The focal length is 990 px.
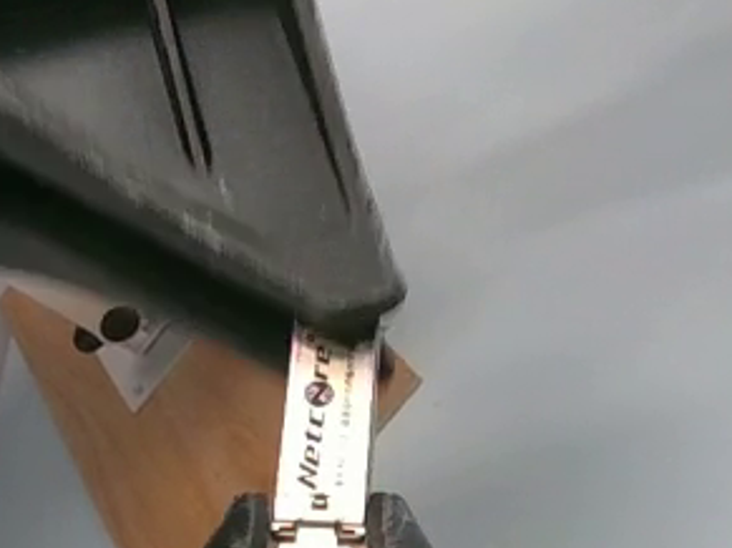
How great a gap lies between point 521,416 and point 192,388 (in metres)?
0.242

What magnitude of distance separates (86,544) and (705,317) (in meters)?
0.432

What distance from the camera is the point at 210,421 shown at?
0.616m

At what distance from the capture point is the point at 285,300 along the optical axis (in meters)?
0.157

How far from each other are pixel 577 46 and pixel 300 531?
0.502m

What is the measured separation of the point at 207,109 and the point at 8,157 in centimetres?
3.9

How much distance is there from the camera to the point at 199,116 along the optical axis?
0.550 feet

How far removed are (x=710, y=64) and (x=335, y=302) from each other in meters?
0.435

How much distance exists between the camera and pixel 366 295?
15.4 cm

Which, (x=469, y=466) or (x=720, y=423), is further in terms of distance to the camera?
(x=469, y=466)

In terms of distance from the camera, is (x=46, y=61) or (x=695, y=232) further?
(x=695, y=232)

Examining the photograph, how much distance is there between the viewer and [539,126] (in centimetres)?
58.4

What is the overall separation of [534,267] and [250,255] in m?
0.395

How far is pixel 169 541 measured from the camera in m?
0.592

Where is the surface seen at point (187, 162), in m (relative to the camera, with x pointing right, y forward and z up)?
(-0.029, 0.163, 0.018)

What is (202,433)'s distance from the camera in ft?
2.024

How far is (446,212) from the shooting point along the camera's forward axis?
1.959 ft

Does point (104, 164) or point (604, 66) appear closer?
point (104, 164)

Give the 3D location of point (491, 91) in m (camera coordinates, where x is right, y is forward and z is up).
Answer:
(0.076, 0.623, 0.109)

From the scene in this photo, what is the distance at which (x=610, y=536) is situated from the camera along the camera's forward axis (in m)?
0.435

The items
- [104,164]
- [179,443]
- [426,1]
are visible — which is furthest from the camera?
[426,1]

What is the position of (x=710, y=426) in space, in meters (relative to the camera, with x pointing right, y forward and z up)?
(0.152, 0.433, -0.068)

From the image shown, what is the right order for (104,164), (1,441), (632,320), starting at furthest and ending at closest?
(1,441) > (632,320) > (104,164)
